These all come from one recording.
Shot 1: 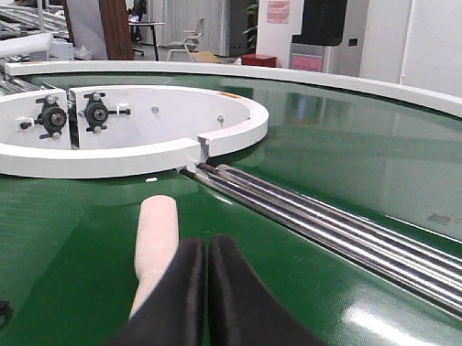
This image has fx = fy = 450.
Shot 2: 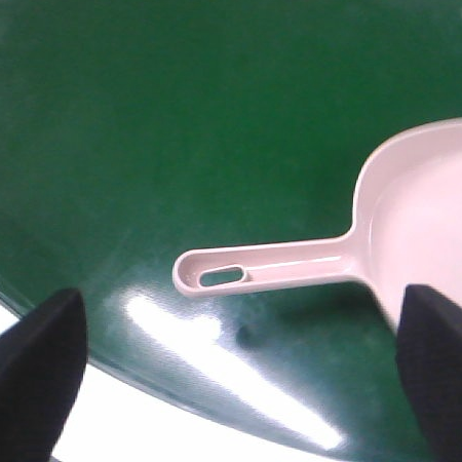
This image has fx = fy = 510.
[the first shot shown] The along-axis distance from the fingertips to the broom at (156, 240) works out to 9.4in.
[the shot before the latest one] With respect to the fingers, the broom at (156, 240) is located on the left.
